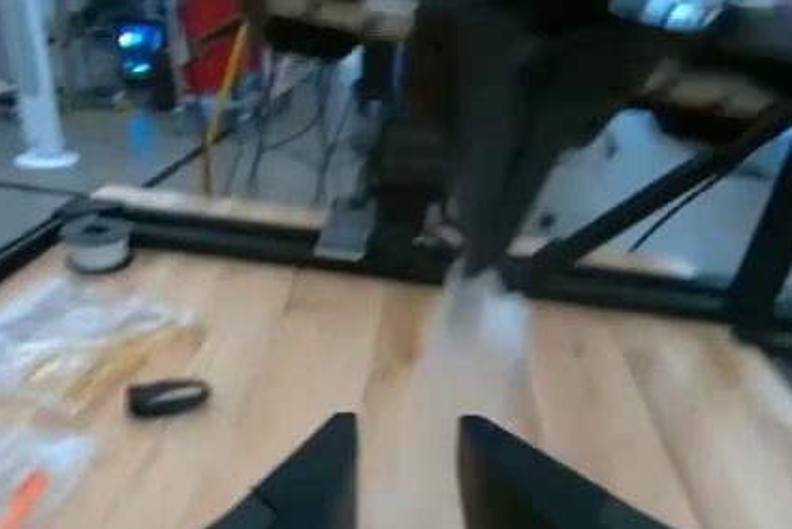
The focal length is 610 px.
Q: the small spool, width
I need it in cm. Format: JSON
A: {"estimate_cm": 5.8}
